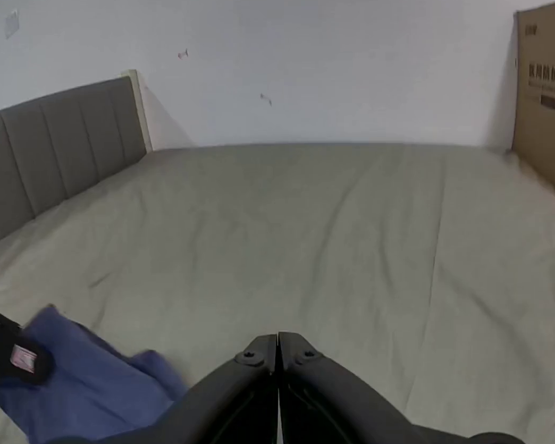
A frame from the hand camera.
In camera coordinates, the spot at pixel (187, 28) has a depth of 0.989 m.
In camera coordinates, the spot at pixel (196, 237) has a depth of 0.543 m.
In camera coordinates, the spot at pixel (115, 98) has a depth of 1.046 m.
In camera coordinates, the spot at pixel (336, 428) has a depth of 0.063 m.
In camera coordinates, the spot at pixel (39, 67) has a depth of 1.247 m.
In camera coordinates, the spot at pixel (106, 195) has a depth of 0.812 m.
The estimated depth of the spot at pixel (439, 165) from the camera is 0.749 m.
